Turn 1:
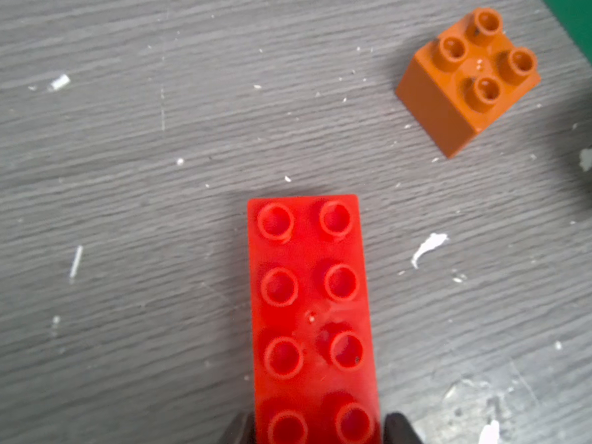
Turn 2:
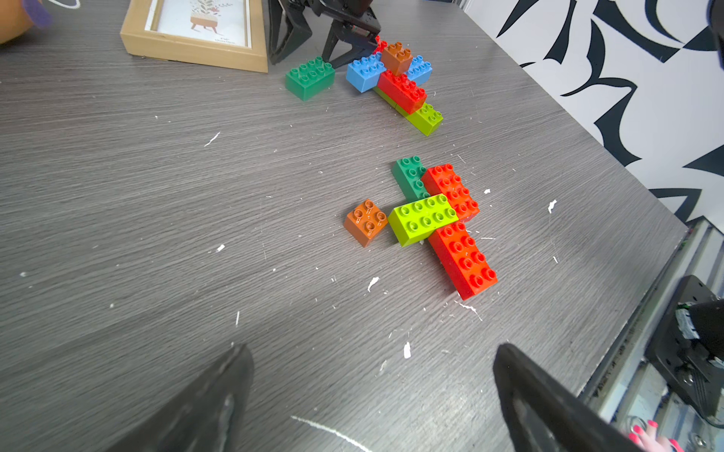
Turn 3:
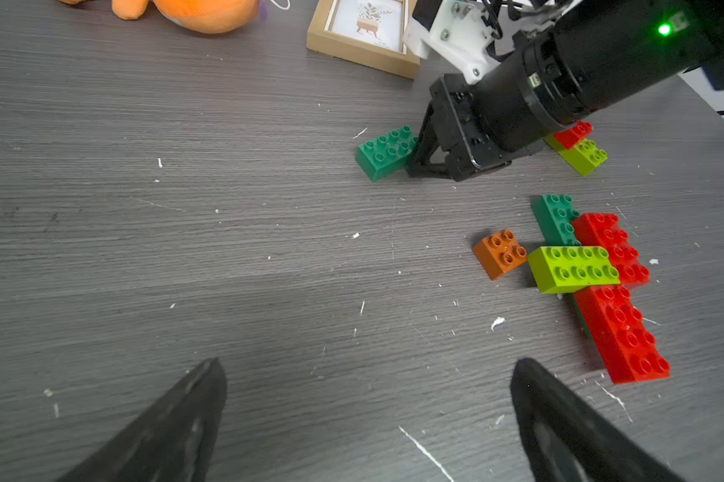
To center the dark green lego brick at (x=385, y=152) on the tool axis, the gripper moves 0.023 metres right and 0.002 metres up.
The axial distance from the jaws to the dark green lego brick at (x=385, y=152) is 0.221 metres.
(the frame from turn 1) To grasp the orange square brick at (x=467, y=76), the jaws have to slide right.
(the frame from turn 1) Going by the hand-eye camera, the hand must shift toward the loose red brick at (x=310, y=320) up.
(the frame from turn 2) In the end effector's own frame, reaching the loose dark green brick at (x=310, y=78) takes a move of 0.075 metres left, 0.091 metres up and 0.302 metres forward.
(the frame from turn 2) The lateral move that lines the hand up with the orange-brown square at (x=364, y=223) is 0.004 metres left.
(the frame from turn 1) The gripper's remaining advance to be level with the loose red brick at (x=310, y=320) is 0.006 metres.
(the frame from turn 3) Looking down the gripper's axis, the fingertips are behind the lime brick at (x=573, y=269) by 0.131 metres.
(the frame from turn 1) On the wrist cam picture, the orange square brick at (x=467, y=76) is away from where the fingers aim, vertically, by 0.085 metres up.
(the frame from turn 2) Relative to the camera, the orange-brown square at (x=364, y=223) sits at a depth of 0.244 metres.
